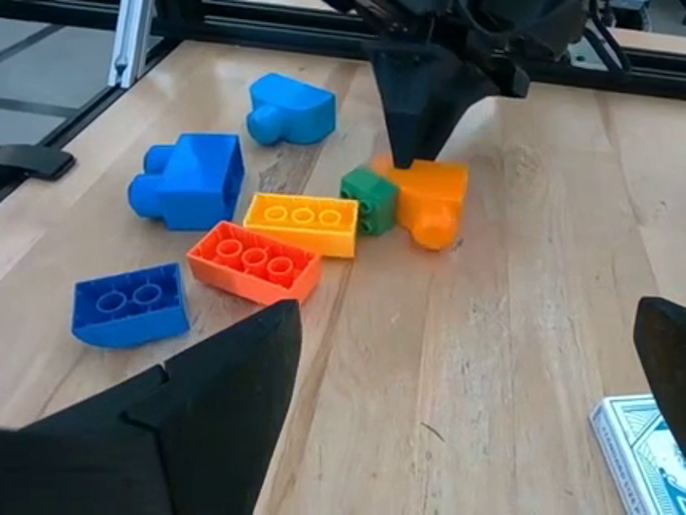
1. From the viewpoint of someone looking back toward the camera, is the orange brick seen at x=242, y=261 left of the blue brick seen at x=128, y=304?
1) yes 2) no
1)
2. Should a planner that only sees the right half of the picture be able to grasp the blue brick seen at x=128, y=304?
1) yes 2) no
2)
